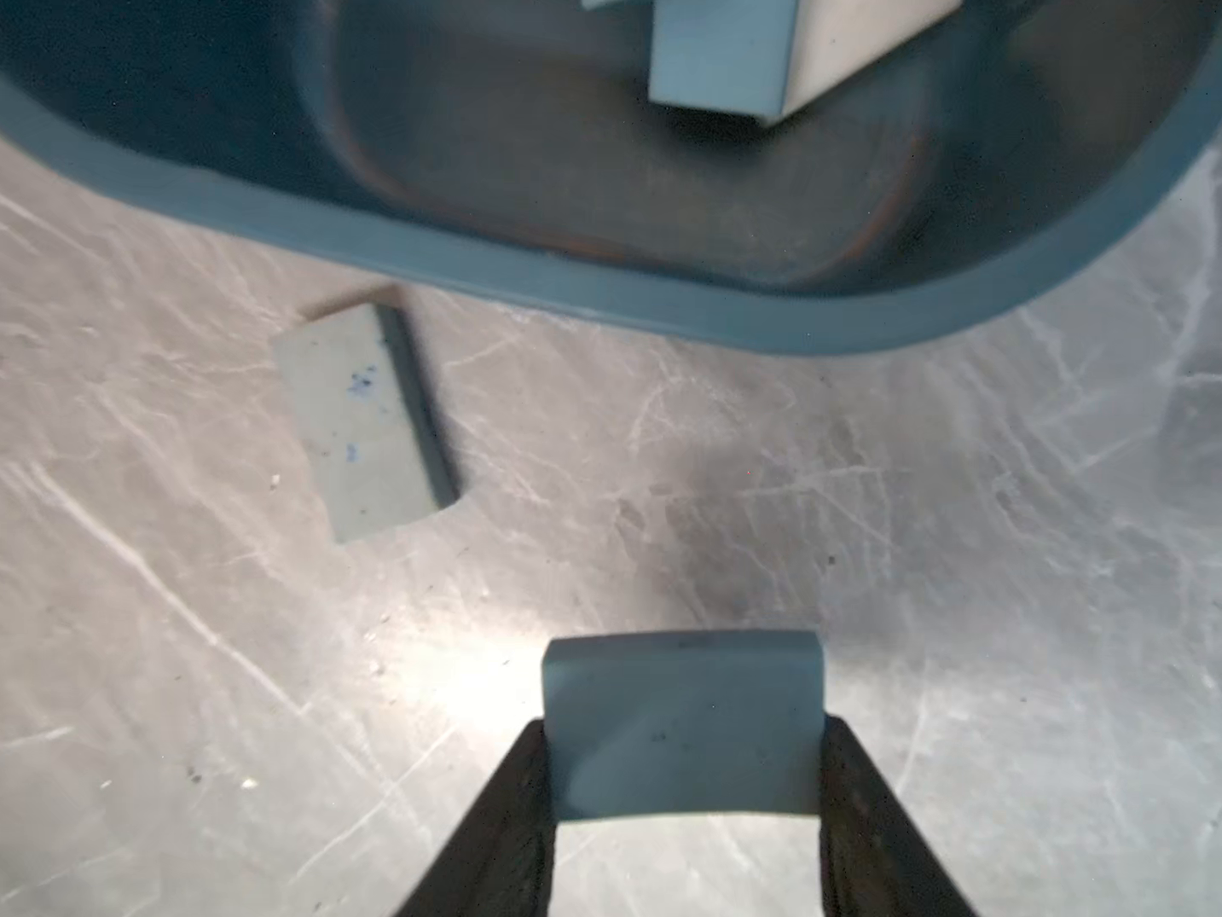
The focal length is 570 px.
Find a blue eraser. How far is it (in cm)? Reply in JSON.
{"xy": [726, 24], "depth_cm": 9.8}
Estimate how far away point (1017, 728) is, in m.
0.131
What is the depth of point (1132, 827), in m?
0.132
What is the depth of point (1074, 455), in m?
0.127
